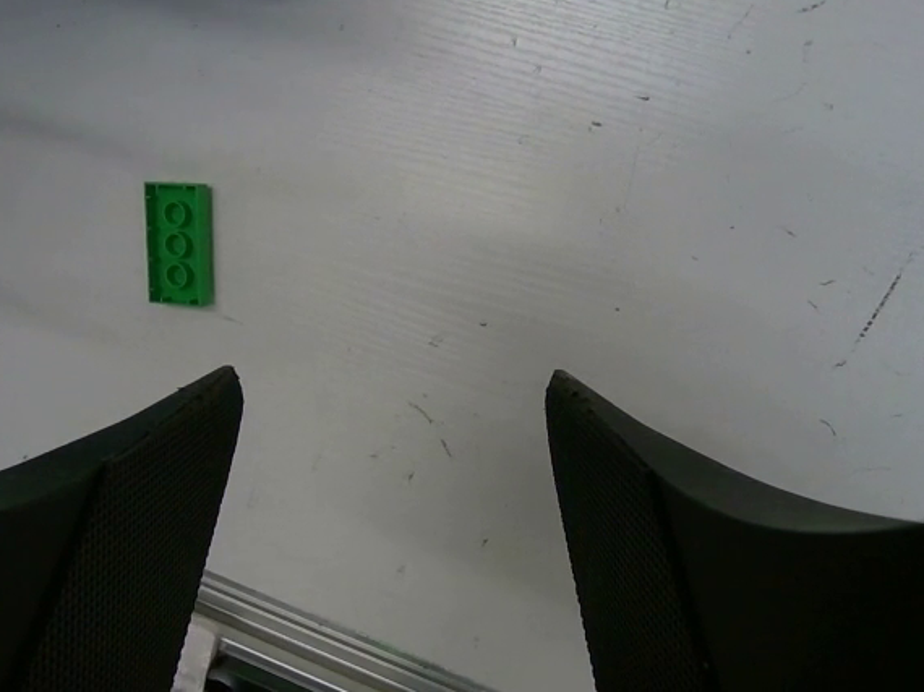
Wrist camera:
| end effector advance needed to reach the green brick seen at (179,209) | 16.8 centimeters. |
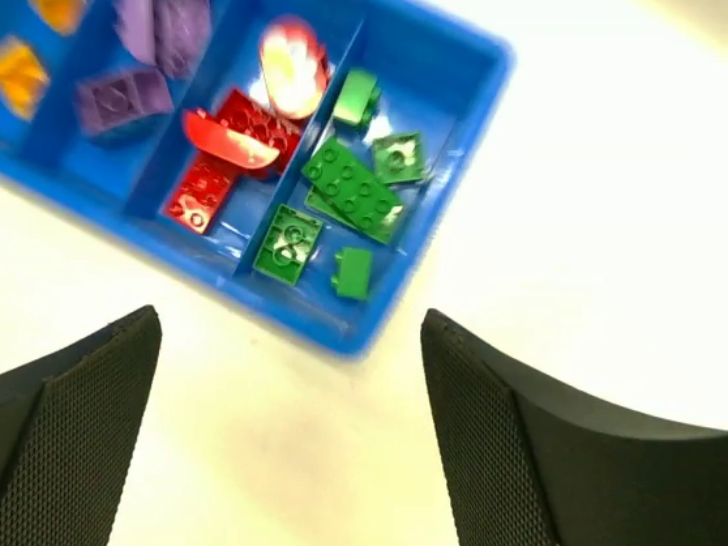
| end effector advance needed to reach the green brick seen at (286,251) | 15.3 centimeters. |
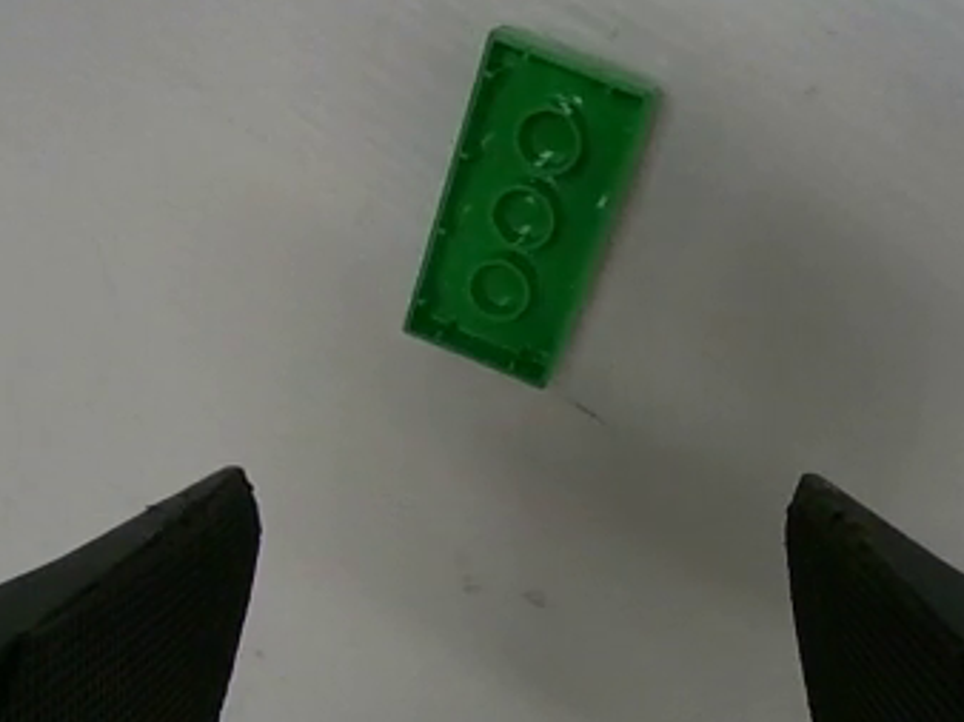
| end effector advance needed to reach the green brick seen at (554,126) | 8.7 centimeters. |
